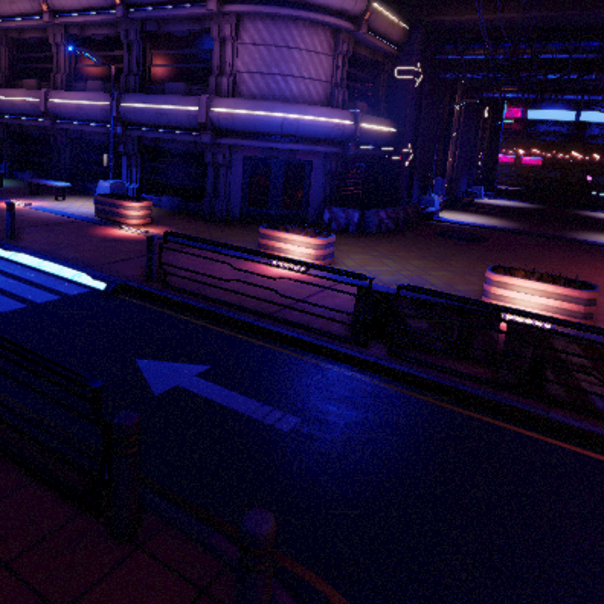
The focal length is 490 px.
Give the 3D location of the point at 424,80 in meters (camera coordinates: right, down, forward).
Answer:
(6.27, -11.34, 23.34)

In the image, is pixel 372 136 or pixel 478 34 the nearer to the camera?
pixel 372 136

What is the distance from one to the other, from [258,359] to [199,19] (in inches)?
608

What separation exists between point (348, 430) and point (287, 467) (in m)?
1.10

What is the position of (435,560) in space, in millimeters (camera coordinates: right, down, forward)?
(1208, 2271, 4801)

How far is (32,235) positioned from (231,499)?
1214 centimetres

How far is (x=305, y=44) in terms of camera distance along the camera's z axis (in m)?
16.9

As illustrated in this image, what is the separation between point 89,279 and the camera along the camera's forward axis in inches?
435

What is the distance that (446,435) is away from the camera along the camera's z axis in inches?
263

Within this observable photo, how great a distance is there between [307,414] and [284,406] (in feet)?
1.14

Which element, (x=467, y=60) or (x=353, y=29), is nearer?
(x=353, y=29)

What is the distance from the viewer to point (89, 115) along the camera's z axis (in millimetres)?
20438

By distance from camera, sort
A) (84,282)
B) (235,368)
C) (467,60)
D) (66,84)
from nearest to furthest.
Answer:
(235,368)
(84,282)
(66,84)
(467,60)

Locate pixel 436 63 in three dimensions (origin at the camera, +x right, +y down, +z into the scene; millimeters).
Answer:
(7045, -12459, 23726)

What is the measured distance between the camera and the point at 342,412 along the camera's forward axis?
6.99 m

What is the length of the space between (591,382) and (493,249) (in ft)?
38.1

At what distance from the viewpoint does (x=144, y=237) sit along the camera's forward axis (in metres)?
15.2

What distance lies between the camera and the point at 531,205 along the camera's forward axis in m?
35.8

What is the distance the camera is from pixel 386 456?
20.2ft

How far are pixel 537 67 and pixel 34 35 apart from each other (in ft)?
82.8

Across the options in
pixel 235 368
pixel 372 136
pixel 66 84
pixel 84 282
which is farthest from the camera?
pixel 66 84

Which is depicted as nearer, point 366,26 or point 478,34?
point 366,26

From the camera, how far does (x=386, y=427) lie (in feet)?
22.1
